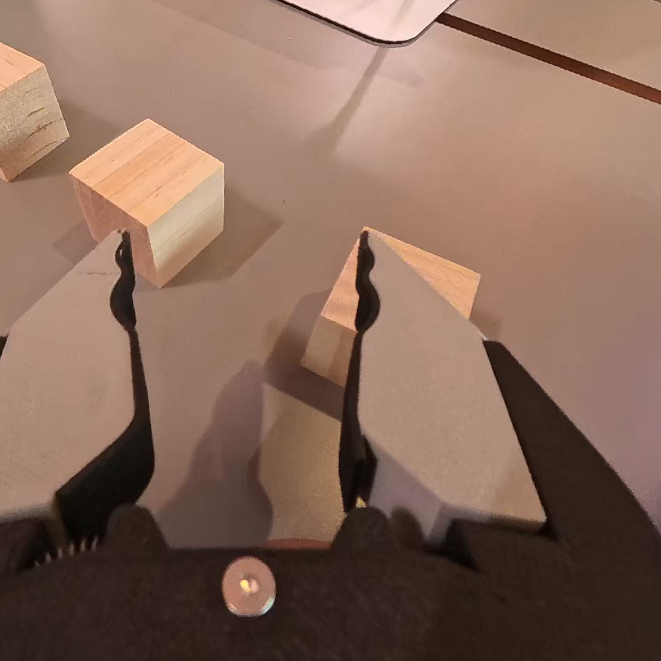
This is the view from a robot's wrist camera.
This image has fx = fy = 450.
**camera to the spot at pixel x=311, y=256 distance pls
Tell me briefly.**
The spot at pixel x=311, y=256 sits 24.7 centimetres from the camera.

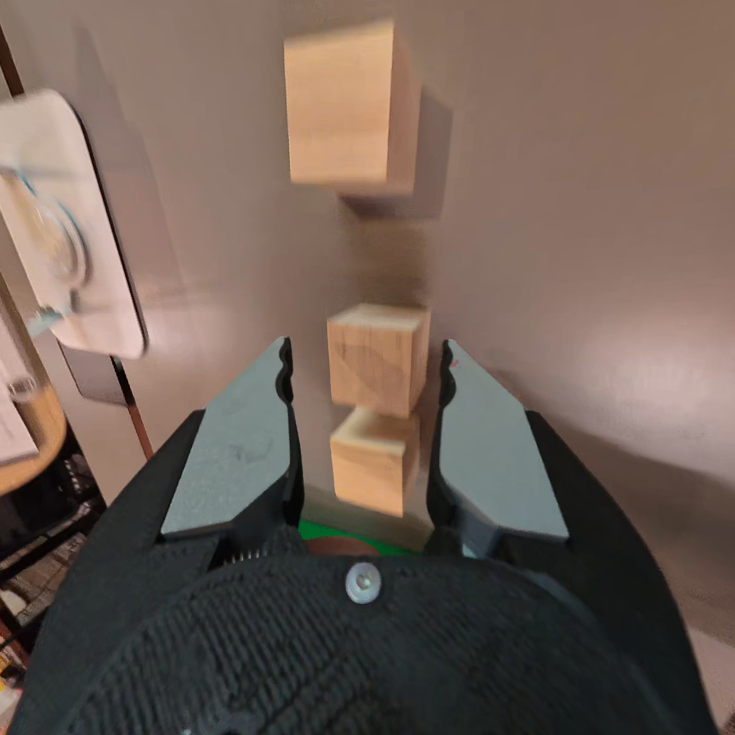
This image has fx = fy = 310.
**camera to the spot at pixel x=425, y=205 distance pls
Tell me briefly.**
The spot at pixel x=425, y=205 sits 18.2 centimetres from the camera.

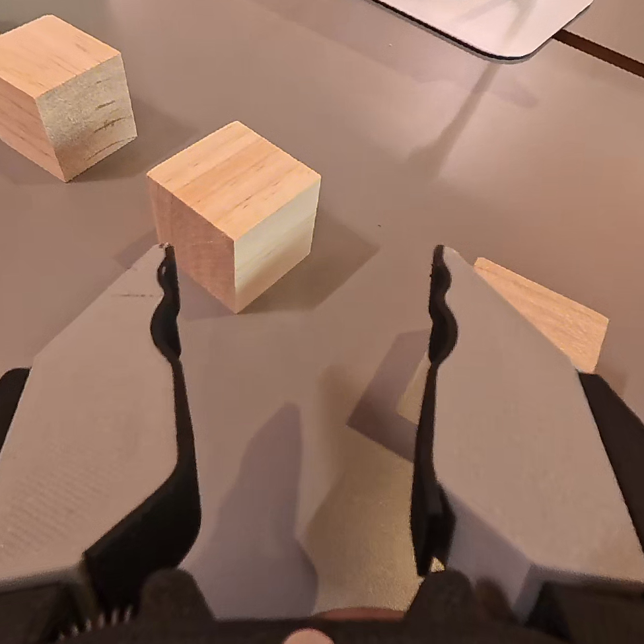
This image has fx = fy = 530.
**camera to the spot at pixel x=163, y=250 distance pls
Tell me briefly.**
The spot at pixel x=163, y=250 sits 12.5 centimetres from the camera.

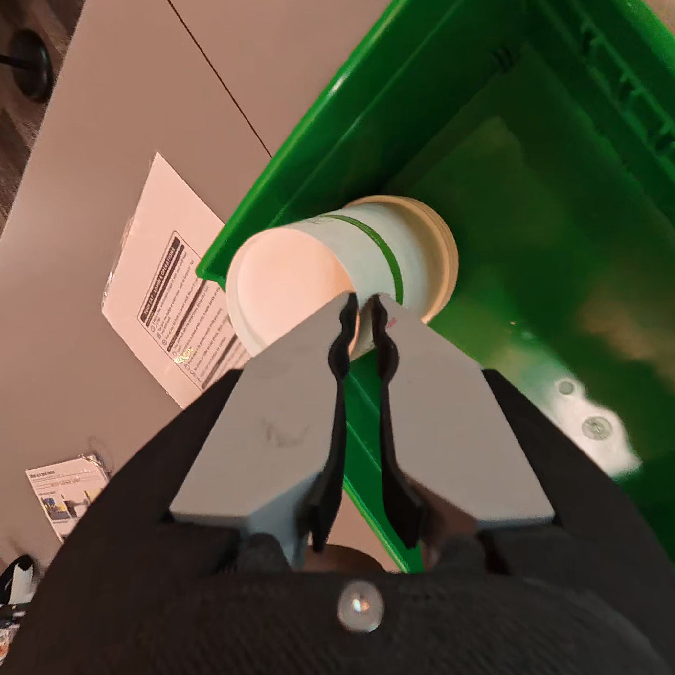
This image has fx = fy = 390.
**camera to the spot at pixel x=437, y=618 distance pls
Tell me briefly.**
The spot at pixel x=437, y=618 sits 4.8 centimetres from the camera.

